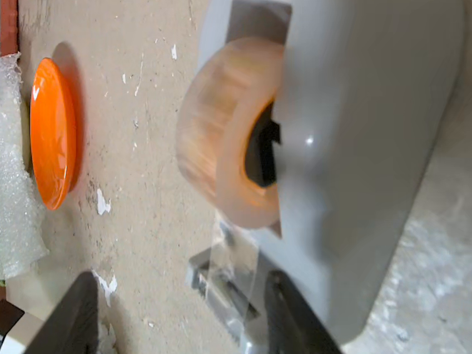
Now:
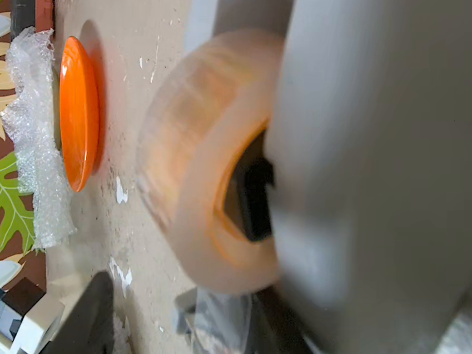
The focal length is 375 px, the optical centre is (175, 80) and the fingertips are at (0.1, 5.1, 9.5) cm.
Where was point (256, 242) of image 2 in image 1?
[265, 187]
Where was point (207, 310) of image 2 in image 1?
[221, 262]
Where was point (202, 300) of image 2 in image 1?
[216, 254]
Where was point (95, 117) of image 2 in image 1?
[73, 134]
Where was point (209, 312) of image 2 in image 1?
[223, 263]
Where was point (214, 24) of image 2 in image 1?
[227, 34]
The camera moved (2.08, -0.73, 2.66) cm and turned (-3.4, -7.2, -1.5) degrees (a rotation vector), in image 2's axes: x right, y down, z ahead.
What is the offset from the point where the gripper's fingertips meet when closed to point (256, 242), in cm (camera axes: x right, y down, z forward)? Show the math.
Same point in image 1: (265, 187)
Lens distortion: small
Without the rotation = (265, 187) rotated by (3.4, 7.2, 1.5) degrees = (312, 170)
Disparity in y = 170 - 242 = -72 px
Pixels from centre = 170 - 80 = 90 px
Depth = (focal length · move down - pixels from centre · move ahead) / disparity = (375 · (-0.73) - 90 · 2.66) / (-72) = (-273.75 - 239.4) / (-72) = -513.15 / (-72) = 7.1 cm
Right of the camera ≈ 1.5 cm
Down from the camera ≈ 2.9 cm
From the fingertips = (right, down, depth) - fingertips = (1.5, 2.9, 7.1) - (0.1, 5.1, 9.5) = (1.4, -2.2, -2.4) cm
Between the fingers? no
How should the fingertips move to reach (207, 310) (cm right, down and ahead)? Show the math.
Same point in image 1: (221, 262)
Lens distortion: small
Without the rotation = (221, 262) rotated by (3.4, 7.2, 1.5) degrees = (263, 241)
Disparity in y = 241 - 310 = -69 px
Pixels from centre = 241 - 80 = 161 px
Depth = (focal length · move down - pixels from centre · move ahead) / disparity = (375 · (-0.73) - 161 · 2.66) / (-69) = (-273.75 - 428.26) / (-69) = -702.01 / (-69) = 10.2 cm
Right of the camera ≈ 0.9 cm
Down from the camera ≈ 5.9 cm
From the fingertips = (right, down, depth) - fingertips = (0.9, 5.9, 10.2) - (0.1, 5.1, 9.5) = (0.8, 0.8, 0.7) cm
Between the fingers? maybe
